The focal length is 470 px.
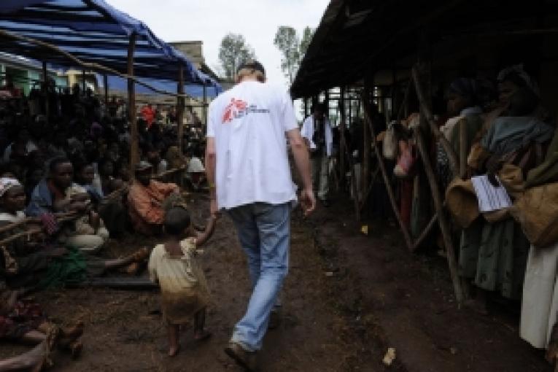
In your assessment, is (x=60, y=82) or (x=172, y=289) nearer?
(x=172, y=289)

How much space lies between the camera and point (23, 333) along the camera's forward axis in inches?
122

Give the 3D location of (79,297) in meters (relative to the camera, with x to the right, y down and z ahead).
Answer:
(-1.72, 0.96, 4.06)

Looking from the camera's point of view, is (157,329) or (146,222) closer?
(157,329)

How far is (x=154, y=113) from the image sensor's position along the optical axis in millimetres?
16750

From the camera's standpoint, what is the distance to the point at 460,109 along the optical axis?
388cm

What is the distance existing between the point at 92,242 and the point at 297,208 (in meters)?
4.93

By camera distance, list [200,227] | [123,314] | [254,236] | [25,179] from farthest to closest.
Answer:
[200,227] → [25,179] → [123,314] → [254,236]

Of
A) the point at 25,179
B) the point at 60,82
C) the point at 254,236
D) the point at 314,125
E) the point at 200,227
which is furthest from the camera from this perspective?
the point at 60,82

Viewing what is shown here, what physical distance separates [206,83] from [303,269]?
8.22 m

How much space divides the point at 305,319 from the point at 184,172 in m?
7.24

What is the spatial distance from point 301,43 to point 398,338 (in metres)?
39.4

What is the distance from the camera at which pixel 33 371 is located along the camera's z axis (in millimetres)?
2664

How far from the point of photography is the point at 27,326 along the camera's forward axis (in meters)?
3.13

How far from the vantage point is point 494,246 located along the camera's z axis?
118 inches

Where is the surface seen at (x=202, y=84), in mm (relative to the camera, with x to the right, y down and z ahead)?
(-2083, -2767, 12750)

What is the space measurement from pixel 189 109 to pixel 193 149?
9.94 meters

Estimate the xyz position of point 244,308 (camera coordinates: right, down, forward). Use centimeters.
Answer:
(-28, 101, 386)

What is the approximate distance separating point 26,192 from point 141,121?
20.0 ft

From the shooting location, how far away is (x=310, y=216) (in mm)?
7980

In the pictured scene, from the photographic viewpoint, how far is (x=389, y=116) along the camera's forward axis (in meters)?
7.25

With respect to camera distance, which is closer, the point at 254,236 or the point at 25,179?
the point at 254,236

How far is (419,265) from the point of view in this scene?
4621 mm
